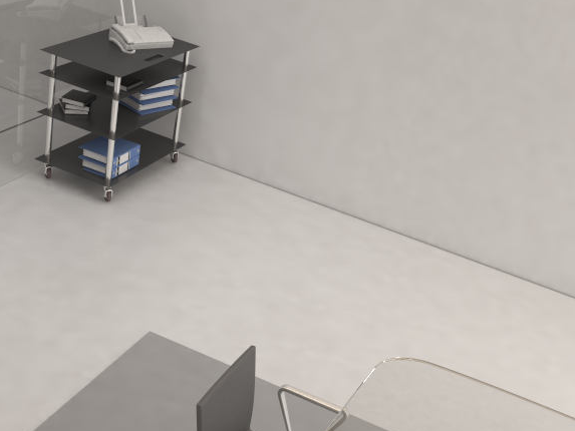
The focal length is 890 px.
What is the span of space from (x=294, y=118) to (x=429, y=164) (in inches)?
38.9

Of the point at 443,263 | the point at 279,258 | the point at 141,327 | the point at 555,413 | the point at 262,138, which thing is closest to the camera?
the point at 555,413

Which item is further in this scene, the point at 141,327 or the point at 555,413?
the point at 141,327

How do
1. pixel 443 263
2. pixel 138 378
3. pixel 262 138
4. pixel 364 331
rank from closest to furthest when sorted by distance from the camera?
1. pixel 138 378
2. pixel 364 331
3. pixel 443 263
4. pixel 262 138

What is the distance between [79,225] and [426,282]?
2.17 meters

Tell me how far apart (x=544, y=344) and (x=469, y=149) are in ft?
4.41

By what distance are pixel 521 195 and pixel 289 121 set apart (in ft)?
5.39

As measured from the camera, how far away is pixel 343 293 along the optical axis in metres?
5.28

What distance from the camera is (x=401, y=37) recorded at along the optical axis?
567 cm

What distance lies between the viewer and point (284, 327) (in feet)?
15.9

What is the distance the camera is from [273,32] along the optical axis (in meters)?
6.01

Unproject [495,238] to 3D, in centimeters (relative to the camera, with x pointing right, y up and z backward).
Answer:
(137, -15, -587)

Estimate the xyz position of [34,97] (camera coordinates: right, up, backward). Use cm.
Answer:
(-159, 74, -567)

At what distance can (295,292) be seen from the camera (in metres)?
5.18

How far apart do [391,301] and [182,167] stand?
1.96 metres

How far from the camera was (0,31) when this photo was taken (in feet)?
16.9

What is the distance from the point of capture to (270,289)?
5.16 m

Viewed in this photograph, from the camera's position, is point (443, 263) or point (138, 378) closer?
point (138, 378)

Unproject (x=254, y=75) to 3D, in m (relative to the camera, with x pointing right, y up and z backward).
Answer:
(-0.23, 0.95, -6.17)

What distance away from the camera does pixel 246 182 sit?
21.0 feet

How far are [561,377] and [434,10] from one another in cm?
233

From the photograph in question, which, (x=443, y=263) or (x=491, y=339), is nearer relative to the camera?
(x=491, y=339)

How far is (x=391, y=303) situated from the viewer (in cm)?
528
